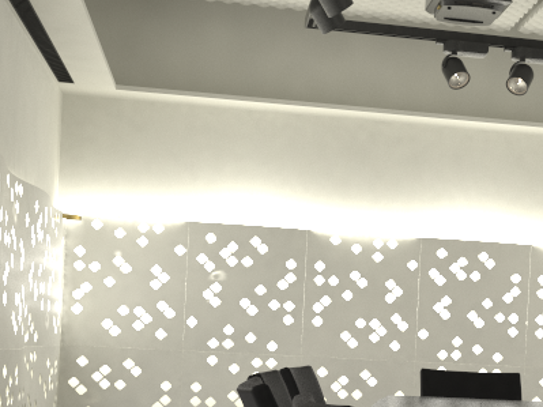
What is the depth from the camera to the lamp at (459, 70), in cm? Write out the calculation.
Edges: (458, 40), (458, 89)
Actual size across the line of sight: about 19.8 cm
Apparent size = 89 - 40 = 49 px
Focal length: about 1210 px
Depth = focal length * actual size / apparent size = 1210 * 19.8 / 49 = 488.9 cm
